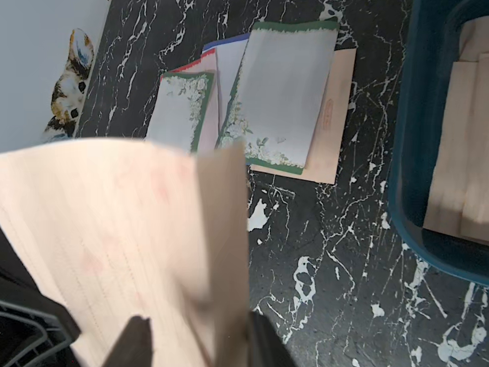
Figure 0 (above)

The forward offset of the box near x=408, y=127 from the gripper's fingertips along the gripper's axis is 18 centimetres.
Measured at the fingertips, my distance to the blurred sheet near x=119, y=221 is 4 centimetres.
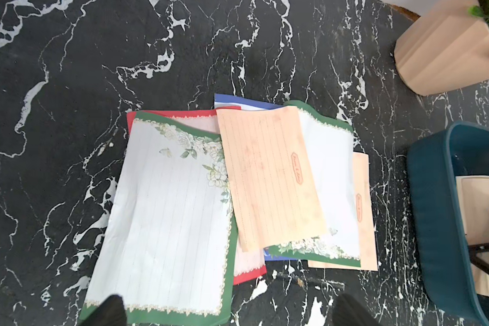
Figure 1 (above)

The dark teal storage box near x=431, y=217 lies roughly 35 centimetres from the fingertips.
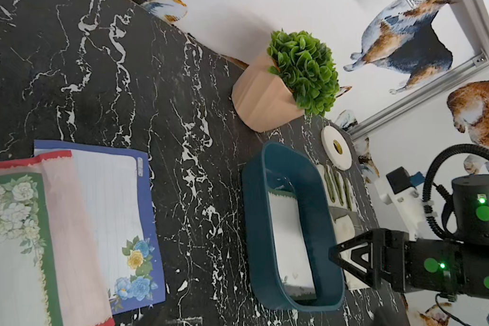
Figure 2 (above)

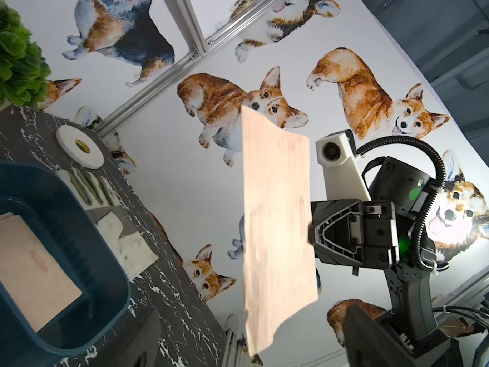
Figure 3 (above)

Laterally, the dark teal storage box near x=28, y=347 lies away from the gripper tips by 22 centimetres to the left.
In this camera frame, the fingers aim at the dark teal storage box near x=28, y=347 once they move down.
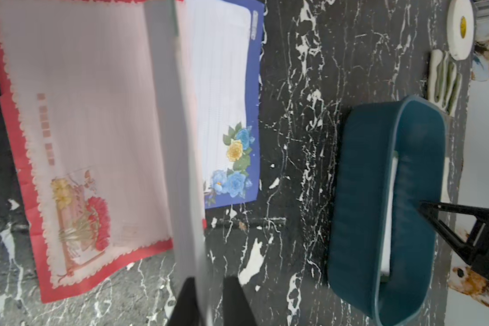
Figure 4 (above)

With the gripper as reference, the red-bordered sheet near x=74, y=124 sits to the left.
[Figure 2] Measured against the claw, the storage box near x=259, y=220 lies left.
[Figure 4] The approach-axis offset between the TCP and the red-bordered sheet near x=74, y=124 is 9 centimetres.
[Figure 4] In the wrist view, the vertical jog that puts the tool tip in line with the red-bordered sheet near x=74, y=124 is 1 centimetre up.
